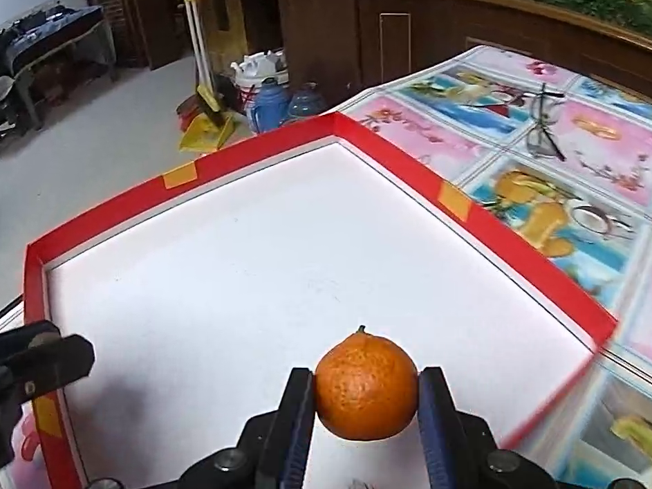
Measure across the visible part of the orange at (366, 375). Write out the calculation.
Real span ≈ 3.0 cm
Endpoints: (366, 333), (366, 440)
Span in the image = 440 - 333 = 107 px
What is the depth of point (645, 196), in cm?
29.4
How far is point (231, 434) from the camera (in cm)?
17.2
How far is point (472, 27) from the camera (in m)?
1.098
